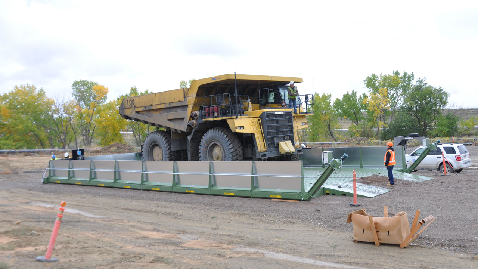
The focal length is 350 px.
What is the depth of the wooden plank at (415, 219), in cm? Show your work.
Endpoints: (418, 209), (412, 229)
Physical size ≈ 36.2 cm
Size in pixels = √((418 - 412)² + (229 - 209)²) = 21 px
Distance = focal length × physical size / size in pixels = 350 × 36.2 / 21 = 603.3 cm
